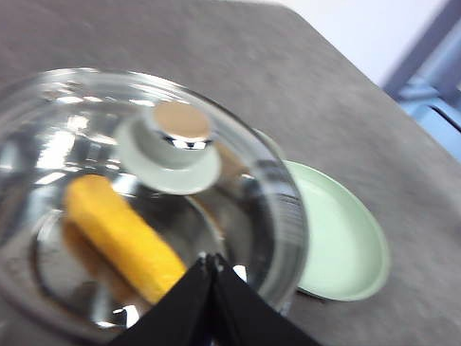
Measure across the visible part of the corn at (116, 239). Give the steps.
True size ≈ 3.8 cm
Endpoints: (101, 254), (140, 217)
Apparent size = √((140 - 101)² + (254 - 217)²) = 54 px
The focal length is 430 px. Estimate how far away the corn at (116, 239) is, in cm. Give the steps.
Distance from the camera = focal length · true size / apparent size = 430 · 3.8 / 54 = 30.3 cm
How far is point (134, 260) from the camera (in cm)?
28.6
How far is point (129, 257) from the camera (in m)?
0.29
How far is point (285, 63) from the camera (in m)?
0.84
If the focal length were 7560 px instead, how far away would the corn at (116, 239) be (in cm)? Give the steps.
Distance from the camera = focal length · true size / apparent size = 7560 · 3.8 / 54 = 532.0 cm
